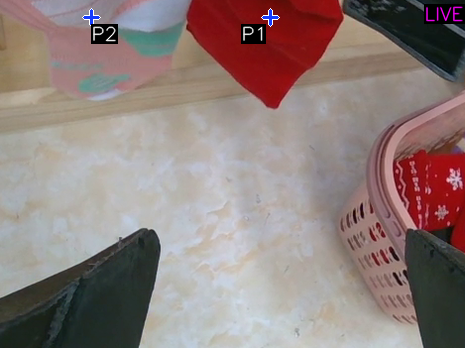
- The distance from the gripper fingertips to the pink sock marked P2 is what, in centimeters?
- Approx. 17.0 cm
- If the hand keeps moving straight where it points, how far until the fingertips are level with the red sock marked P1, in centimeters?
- Approx. 11.8 cm
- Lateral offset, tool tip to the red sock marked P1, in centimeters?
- Left: 0.5 cm
